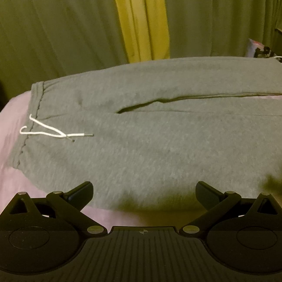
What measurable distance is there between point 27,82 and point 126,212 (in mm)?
1339

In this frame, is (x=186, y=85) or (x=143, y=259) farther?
(x=186, y=85)

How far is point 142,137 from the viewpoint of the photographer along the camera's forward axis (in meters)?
0.299

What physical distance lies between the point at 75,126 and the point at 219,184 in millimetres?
331

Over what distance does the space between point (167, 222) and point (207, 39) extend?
3.997ft

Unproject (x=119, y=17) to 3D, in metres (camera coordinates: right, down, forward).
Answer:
(-0.138, -0.781, 0.813)

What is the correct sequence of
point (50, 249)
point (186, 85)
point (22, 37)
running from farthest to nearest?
point (22, 37), point (186, 85), point (50, 249)

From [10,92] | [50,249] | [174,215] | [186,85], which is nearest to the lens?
[50,249]

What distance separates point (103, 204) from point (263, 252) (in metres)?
0.261

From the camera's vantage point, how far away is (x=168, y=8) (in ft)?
2.542

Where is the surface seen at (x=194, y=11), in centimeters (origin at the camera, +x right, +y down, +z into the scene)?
(34.7, -85.8, 78.8)

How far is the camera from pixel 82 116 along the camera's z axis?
37.6cm

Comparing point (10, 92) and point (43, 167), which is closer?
point (43, 167)

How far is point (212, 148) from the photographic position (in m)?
0.254

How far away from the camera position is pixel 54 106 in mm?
415

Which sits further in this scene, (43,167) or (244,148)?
(43,167)

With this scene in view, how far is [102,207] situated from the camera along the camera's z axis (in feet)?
0.854

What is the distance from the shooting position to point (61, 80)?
1.508 feet

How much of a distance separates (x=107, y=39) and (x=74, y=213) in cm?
113.3

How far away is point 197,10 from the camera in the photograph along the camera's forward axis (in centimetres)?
77.8

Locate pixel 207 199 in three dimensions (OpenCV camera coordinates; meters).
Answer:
(0.050, 0.044, 0.110)

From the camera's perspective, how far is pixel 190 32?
920mm

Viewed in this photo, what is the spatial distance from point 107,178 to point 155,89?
0.194 m
